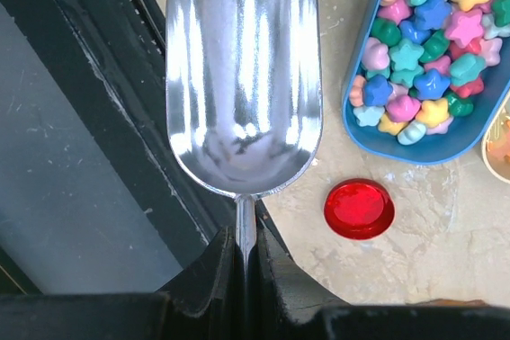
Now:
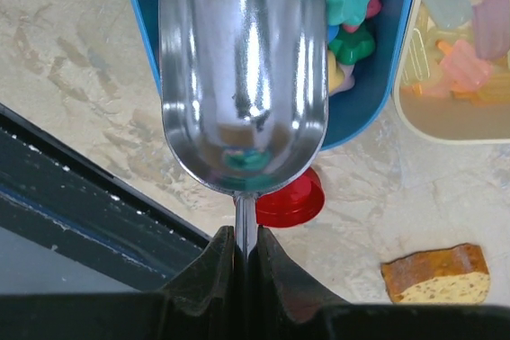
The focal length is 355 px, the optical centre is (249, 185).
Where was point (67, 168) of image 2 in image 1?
hidden
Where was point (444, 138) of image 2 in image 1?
[504, 177]
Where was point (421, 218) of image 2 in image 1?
[453, 264]
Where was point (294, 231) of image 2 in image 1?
[351, 250]
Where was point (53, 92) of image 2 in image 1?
hidden
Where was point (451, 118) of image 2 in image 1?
[507, 169]
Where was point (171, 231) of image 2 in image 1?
hidden
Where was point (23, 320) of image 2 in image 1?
on the gripper
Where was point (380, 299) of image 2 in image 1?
out of view
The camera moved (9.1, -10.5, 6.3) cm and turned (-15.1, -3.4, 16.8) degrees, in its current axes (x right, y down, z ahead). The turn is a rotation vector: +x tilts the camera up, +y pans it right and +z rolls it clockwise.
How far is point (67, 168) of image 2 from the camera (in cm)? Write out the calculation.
Match in image 1: hidden, so can't triangulate
Depth ≈ 25.6 cm
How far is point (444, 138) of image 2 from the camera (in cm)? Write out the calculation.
Match in image 1: (504, 177)
Lens distortion: small
Corrected for the turn = (504, 177) rotated by (15.1, 3.4, -16.8) degrees = (528, -9)
Parallax in y = -9 - 138 = -147 px
Pixels from centre = -9 - 185 = -194 px
Depth = (focal length * move down - pixels from centre * move ahead) / parallax = (355 * (-10.5) - (-194) * 6.3) / (-147) = (-3727.5 - (-1222.2)) / (-147) = -2505.3 / (-147) = 17.0 cm
